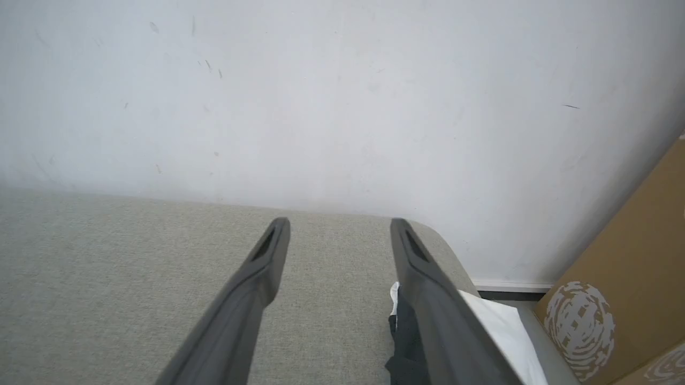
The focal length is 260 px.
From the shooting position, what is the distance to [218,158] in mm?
531

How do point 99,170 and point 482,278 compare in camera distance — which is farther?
point 482,278

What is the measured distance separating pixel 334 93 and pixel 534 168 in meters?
0.457

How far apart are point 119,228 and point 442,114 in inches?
21.69

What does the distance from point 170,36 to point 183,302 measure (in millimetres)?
402

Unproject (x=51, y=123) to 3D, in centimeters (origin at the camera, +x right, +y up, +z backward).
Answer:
(-55.4, 13.3, -47.8)

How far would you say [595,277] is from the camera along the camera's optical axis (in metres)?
0.612

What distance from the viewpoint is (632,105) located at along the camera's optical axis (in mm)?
485

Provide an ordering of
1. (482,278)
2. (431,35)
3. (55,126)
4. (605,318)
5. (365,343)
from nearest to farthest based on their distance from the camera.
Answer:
(365,343)
(431,35)
(55,126)
(605,318)
(482,278)

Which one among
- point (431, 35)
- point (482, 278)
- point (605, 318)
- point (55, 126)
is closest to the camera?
point (431, 35)

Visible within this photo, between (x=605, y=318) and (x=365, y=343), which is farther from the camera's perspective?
(x=605, y=318)

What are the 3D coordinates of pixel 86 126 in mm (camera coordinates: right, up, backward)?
(-485, 126, -484)

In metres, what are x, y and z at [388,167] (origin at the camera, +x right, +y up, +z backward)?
(0.100, 0.052, -0.553)

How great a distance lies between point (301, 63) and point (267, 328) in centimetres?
39.3

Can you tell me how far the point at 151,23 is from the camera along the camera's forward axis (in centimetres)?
39.8

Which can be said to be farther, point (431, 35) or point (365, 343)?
point (431, 35)

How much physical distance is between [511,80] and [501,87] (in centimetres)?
1.9

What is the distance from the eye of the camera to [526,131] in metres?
0.515

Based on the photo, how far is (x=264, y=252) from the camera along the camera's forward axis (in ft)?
0.301

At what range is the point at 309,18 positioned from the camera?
0.403m

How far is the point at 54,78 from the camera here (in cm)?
43.4

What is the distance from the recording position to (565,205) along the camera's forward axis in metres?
0.621

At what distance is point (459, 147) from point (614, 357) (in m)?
0.581
